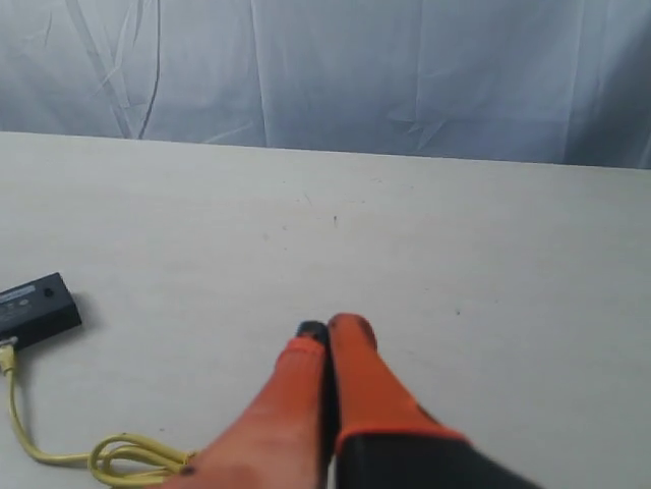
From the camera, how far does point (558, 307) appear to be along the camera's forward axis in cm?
44.2

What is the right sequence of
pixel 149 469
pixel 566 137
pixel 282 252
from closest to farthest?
pixel 149 469
pixel 282 252
pixel 566 137

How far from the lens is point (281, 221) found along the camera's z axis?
560 mm

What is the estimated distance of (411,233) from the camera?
53.8cm

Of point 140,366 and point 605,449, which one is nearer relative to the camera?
point 605,449

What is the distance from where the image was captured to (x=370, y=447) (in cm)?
6.7

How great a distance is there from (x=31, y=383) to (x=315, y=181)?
0.38m

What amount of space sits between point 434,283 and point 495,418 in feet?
0.47

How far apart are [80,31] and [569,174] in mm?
790

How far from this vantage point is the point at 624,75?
0.72 meters

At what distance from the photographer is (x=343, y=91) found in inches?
31.97

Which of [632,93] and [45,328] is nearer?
[45,328]

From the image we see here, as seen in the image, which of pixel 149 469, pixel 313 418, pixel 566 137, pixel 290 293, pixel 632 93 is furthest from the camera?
pixel 566 137

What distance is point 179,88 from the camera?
86.5 centimetres

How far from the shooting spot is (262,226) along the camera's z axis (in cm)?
55.0

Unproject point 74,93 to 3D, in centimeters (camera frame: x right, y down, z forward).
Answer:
(-44.8, -23.5, 90.8)

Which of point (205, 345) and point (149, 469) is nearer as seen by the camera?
point (149, 469)

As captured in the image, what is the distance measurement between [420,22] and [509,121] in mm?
205

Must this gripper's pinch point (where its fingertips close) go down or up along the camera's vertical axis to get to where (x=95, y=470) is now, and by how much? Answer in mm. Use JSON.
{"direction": "down", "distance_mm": 112}

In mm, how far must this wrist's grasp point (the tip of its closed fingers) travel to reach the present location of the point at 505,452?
263

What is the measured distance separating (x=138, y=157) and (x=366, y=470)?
70.1cm

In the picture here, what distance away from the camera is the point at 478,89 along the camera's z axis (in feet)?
2.52

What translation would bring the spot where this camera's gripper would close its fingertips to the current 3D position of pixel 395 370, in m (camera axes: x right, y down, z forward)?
(0.052, 0.077, 0.262)

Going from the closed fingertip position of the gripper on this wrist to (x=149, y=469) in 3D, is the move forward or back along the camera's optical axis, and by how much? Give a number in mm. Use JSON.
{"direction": "forward", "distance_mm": 195}

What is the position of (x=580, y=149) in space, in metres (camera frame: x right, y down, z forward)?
(0.398, -0.117, 0.786)

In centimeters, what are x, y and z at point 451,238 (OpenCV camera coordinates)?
(13.4, 1.5, 53.1)

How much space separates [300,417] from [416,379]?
0.32m
